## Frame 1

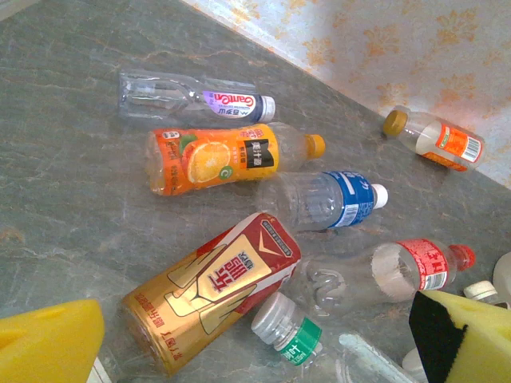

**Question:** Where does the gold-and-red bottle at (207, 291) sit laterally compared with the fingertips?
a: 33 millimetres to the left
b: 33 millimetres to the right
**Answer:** a

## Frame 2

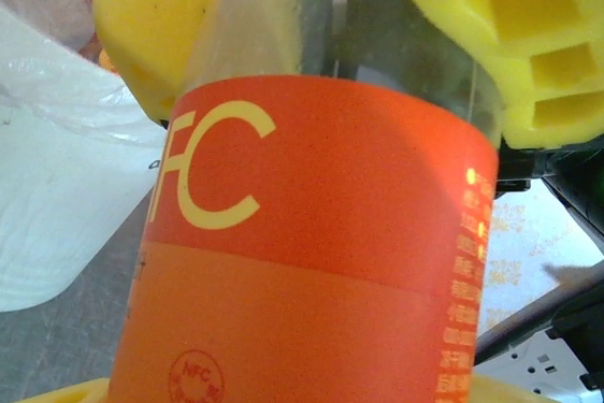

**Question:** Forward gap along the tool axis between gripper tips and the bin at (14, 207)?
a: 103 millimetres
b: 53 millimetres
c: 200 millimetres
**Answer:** c

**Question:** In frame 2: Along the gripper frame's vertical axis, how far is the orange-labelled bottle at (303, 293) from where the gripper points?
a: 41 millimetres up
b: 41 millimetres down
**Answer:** a

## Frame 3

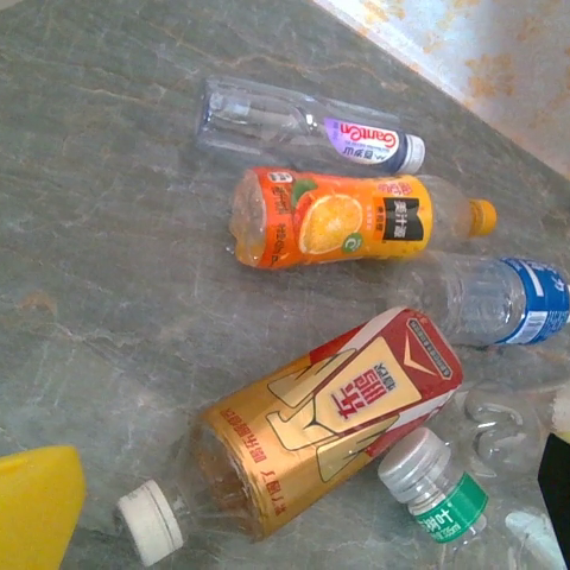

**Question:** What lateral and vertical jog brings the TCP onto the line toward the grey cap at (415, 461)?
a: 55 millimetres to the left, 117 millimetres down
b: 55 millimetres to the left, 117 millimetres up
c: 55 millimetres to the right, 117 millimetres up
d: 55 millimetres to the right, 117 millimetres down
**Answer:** d

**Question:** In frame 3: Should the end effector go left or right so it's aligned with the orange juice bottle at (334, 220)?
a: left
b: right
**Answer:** b

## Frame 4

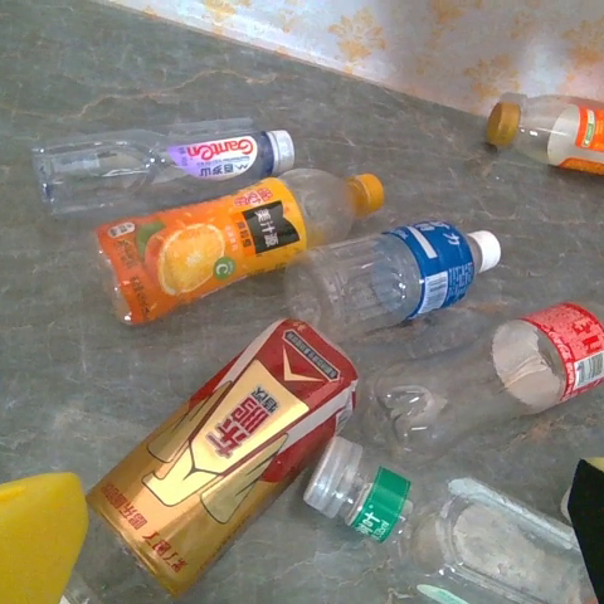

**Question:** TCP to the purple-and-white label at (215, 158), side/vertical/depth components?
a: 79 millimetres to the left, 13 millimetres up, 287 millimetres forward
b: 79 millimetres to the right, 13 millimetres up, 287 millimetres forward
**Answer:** a

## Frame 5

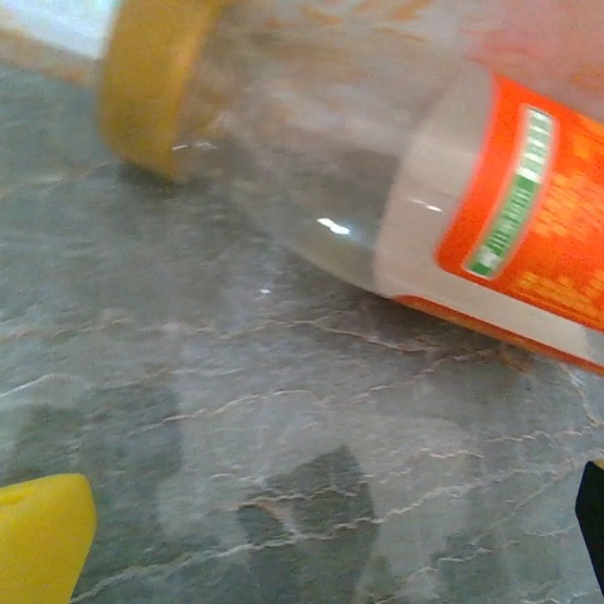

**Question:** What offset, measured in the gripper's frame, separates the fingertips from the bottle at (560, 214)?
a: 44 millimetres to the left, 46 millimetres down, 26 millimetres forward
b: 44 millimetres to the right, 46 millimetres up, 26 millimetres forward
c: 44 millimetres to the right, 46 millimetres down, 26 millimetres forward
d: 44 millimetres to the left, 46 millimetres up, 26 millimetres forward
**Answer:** b

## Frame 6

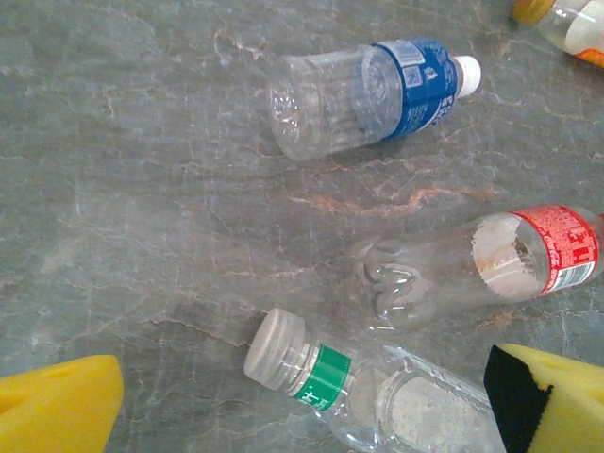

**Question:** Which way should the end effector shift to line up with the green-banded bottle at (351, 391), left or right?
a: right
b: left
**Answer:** a

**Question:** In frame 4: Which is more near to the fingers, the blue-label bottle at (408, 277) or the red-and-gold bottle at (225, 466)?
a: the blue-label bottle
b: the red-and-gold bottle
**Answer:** b

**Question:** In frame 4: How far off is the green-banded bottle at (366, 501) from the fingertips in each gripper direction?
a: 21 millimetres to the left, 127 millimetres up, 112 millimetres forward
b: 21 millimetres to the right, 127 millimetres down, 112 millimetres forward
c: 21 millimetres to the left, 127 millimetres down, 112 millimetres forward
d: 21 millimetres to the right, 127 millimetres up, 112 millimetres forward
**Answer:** b

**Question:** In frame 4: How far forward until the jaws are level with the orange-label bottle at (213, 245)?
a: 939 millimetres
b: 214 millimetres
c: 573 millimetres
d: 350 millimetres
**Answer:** b

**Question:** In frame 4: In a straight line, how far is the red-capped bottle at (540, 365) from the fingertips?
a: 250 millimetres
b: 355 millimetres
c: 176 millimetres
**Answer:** a

